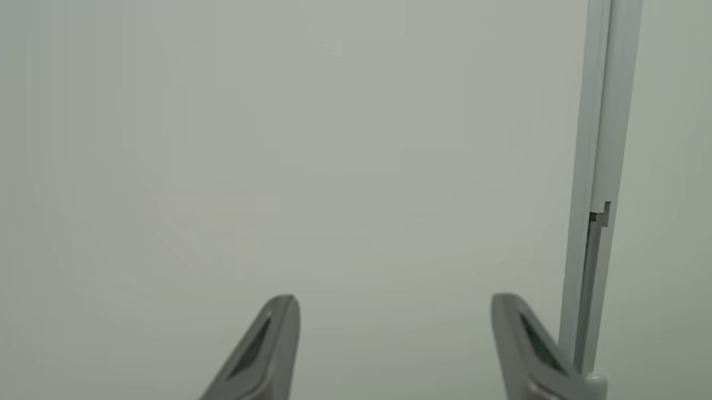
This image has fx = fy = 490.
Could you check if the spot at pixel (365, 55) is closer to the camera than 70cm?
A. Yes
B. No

A

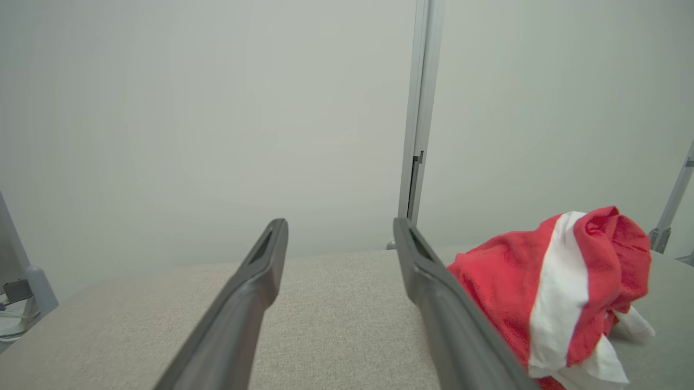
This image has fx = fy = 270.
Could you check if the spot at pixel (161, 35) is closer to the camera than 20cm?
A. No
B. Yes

A

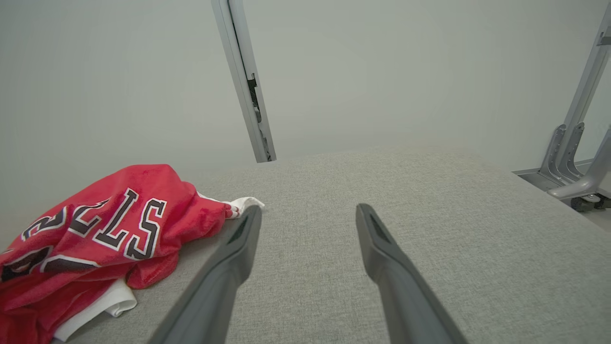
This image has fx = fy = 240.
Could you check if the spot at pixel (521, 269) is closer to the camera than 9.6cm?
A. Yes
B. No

B

